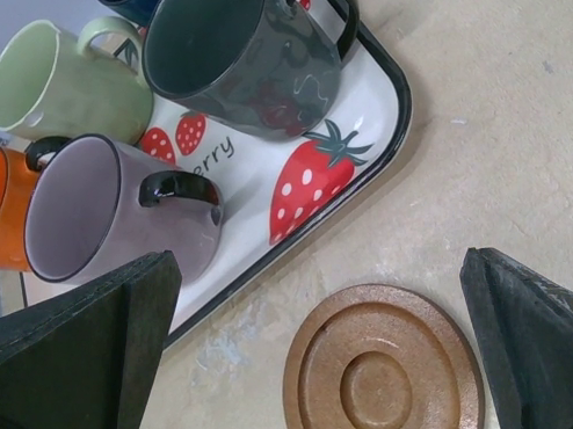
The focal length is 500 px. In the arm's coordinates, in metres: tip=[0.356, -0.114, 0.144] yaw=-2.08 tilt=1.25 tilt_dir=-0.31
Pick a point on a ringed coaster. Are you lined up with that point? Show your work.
Ringed coaster: at (383, 380)
Where the gripper would land if lowered straight down: (460, 303)
Offset right in the picture ≈ -0.042 m
Offset up in the picture ≈ -0.037 m
Picture right, in the arm's axes = (cos(yaw), sin(yaw)) = (cos(-2.08), sin(-2.08)) = (-0.487, -0.873)
Picture up, in the arm's axes = (-sin(yaw), cos(yaw)) = (0.873, -0.487)
Move = offset right × picture right + offset up × picture up = -0.042 × (-0.487, -0.873) + (-0.037) × (0.873, -0.487) = (-0.012, 0.055) m
New position = tip + move = (0.356, -0.114) + (-0.012, 0.055) = (0.344, -0.059) m
Length of the move = √((-0.012)² + 0.055²) = 0.056 m
Lined up (within 0.02 m)? 0.056 ≥ 0.02, so no
